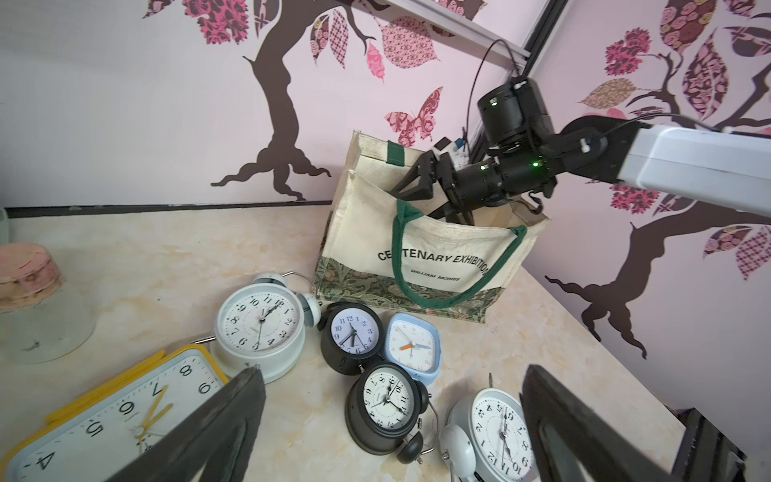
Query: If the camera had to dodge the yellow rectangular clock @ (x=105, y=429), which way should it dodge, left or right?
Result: right
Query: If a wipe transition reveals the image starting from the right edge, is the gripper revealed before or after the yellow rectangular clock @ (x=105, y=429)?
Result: before
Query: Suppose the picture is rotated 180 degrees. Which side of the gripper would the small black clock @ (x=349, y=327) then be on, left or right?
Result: right
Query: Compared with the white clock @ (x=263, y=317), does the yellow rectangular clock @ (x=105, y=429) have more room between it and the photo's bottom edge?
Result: no
